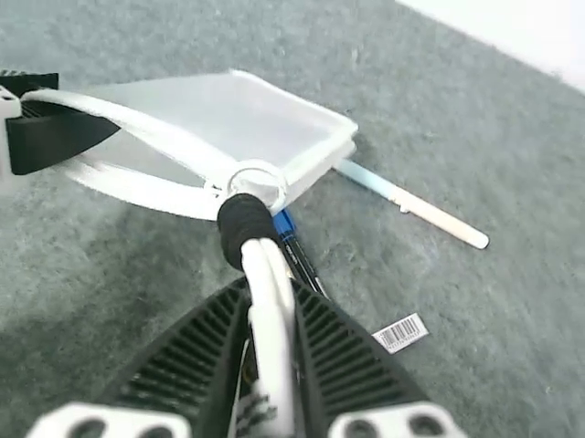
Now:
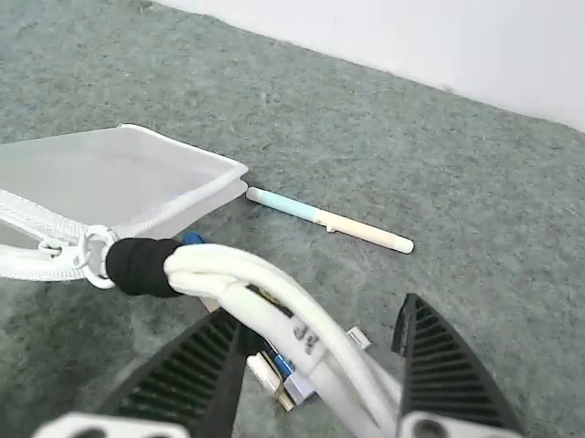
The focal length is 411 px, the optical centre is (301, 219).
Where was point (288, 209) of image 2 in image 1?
[364, 181]
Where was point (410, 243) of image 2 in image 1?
[485, 238]
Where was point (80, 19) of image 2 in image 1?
out of view
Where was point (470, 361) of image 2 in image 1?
on the gripper
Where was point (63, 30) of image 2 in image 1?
out of view
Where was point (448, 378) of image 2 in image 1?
on the gripper
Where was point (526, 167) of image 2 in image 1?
out of view
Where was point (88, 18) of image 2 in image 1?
out of view
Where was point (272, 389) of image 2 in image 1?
hidden
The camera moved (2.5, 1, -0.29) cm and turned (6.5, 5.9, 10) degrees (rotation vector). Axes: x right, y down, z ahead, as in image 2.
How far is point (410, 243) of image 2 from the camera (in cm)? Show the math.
Same point in image 1: (485, 238)
Lens distortion: small
With the camera's turn undone = (485, 238) rotated by (-6.5, -5.9, -10) degrees = (442, 255)
Disparity in x = 442 - 410 = 32 px
Pixels from centre = 442 - 301 = 141 px
Depth = (focal length * move right - pixels from centre * move ahead) / disparity = (411 * 2.5 - 141 * (-0.29)) / 32 = (1027.5 - (-40.89)) / 32 = 1068.39 / 32 = 33.4 cm
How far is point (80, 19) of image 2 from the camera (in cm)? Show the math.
Same point in image 1: out of view, so can't triangulate
Depth ~ 53.4 cm
